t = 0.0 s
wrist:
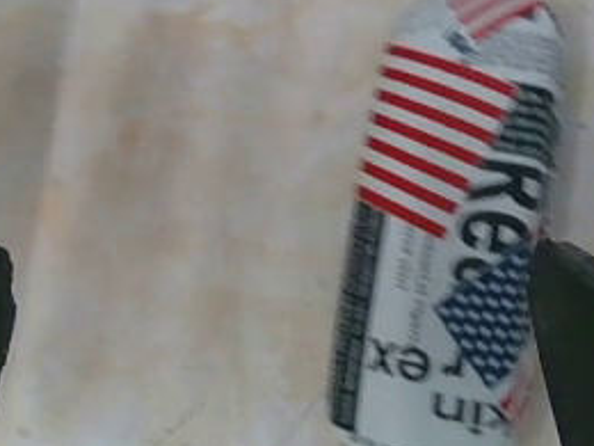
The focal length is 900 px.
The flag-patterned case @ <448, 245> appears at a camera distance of 0.266 metres.
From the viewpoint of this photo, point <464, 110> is 0.271 metres away.
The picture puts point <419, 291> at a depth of 0.269 metres.
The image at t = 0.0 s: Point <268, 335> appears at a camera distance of 0.328 metres.
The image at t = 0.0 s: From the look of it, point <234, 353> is 0.333 metres from the camera.
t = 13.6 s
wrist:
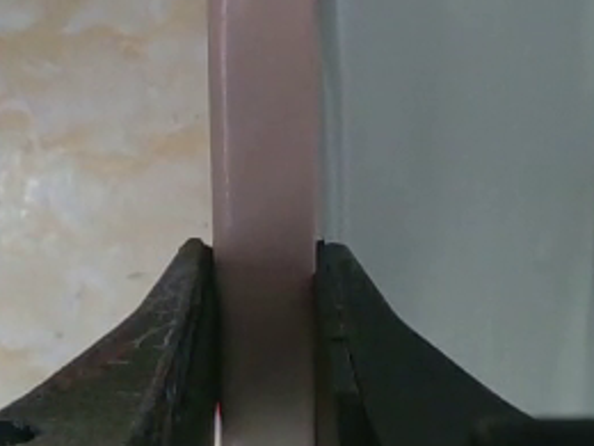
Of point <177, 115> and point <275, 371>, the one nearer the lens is point <275, 371>.
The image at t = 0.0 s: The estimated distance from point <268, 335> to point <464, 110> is 0.112 metres.
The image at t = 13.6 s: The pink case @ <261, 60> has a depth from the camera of 0.122 metres.
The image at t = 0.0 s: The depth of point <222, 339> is 0.335 metres.
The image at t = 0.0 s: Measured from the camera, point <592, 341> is 0.122 metres away.
